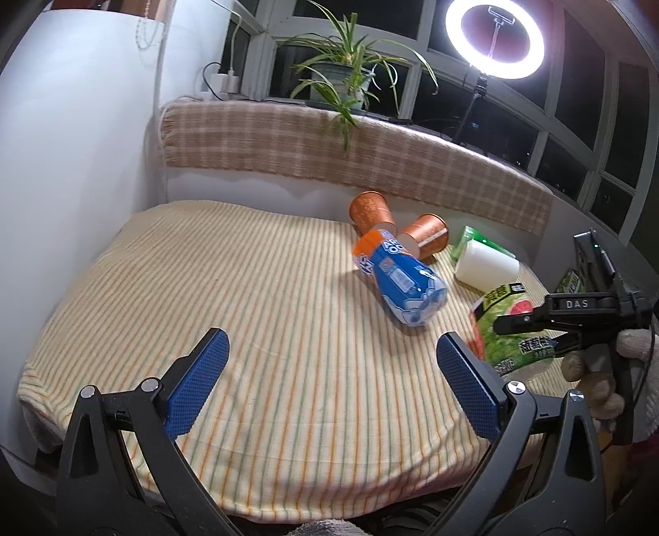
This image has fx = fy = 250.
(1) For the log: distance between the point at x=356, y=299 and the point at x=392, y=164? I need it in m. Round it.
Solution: The straight-line distance between the point at x=356, y=299 and the point at x=392, y=164 is 0.29 m.
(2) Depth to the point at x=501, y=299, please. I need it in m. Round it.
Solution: In this image, the depth of the point at x=501, y=299 is roughly 0.23 m.
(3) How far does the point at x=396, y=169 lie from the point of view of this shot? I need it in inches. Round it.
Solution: The distance from the camera to the point at x=396, y=169 is 18 in.
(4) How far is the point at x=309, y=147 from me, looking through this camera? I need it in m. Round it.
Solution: The estimated depth of the point at x=309, y=147 from the camera is 0.44 m.
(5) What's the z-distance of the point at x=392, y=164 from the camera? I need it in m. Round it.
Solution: The camera is separated from the point at x=392, y=164 by 0.45 m.
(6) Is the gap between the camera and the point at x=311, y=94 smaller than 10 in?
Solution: nope
